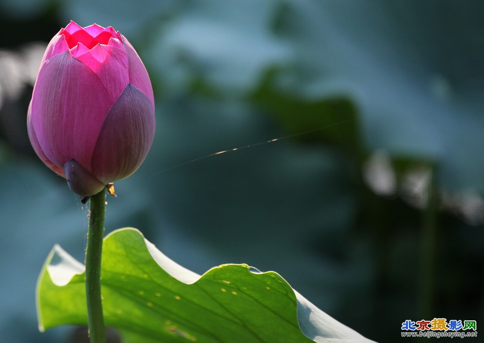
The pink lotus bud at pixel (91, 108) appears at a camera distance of 18.9 inches.
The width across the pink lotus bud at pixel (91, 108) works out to 3.1 inches.
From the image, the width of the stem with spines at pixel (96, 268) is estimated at 0.4 inches.
